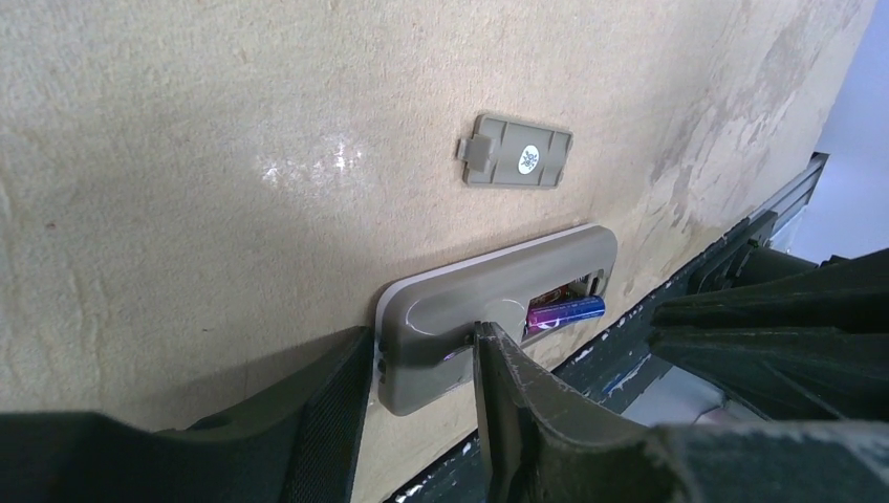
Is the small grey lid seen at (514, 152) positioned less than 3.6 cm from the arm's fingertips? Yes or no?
No.
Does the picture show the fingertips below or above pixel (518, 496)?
Above.
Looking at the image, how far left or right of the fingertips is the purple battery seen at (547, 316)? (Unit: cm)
Right: 4.8 cm.
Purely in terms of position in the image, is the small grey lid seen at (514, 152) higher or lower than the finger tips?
Higher.
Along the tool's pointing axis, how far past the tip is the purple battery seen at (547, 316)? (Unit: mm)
Around 25 mm.
